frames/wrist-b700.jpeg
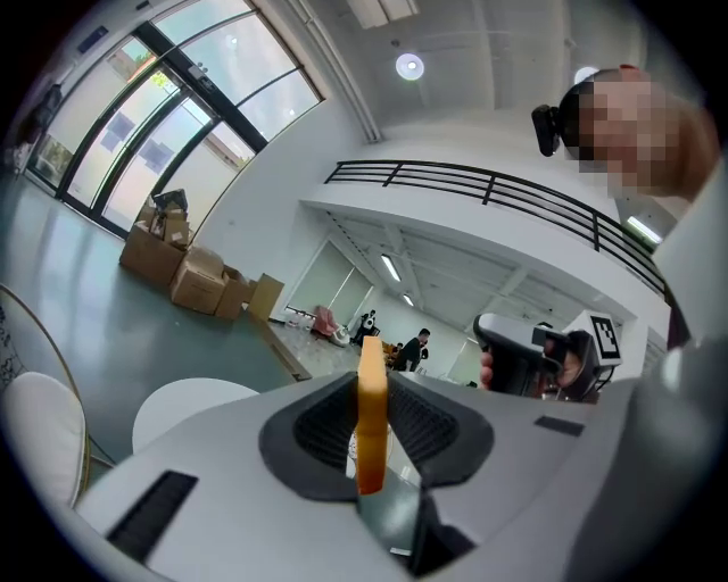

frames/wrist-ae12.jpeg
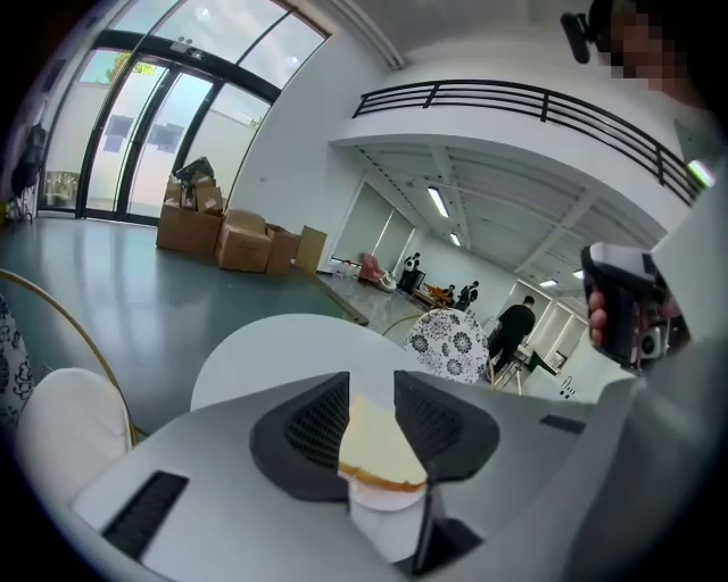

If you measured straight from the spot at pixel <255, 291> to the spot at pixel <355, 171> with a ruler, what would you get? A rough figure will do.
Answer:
3.3 m
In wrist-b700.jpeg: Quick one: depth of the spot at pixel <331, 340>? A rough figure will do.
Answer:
5.2 m
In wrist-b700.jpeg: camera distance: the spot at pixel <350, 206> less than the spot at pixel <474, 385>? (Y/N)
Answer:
Y
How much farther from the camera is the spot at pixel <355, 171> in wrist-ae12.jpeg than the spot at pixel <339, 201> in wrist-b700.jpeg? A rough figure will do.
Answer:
0.8 m
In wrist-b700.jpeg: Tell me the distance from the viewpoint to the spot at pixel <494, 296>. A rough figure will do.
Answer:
2.7 m
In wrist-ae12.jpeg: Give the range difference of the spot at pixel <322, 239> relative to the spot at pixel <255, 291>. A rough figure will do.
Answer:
2.0 m
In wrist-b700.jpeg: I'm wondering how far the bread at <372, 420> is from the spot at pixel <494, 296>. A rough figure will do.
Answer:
3.4 m
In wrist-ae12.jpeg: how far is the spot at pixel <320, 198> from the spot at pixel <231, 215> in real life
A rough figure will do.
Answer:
1.9 m
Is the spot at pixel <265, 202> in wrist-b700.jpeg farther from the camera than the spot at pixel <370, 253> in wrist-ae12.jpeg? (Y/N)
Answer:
N
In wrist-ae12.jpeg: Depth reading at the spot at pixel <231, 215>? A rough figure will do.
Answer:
1.7 m
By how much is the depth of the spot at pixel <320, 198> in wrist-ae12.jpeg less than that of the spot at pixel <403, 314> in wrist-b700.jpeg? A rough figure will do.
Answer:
3.8 m
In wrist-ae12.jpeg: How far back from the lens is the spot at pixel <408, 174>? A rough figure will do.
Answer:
3.2 m
